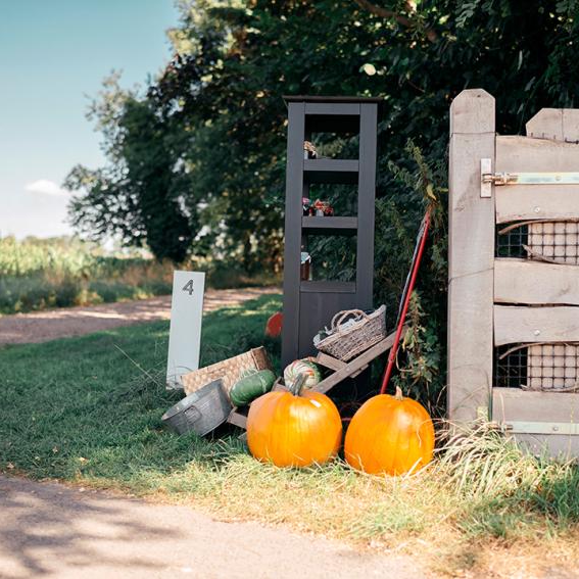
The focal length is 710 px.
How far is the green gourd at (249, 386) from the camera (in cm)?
460.2
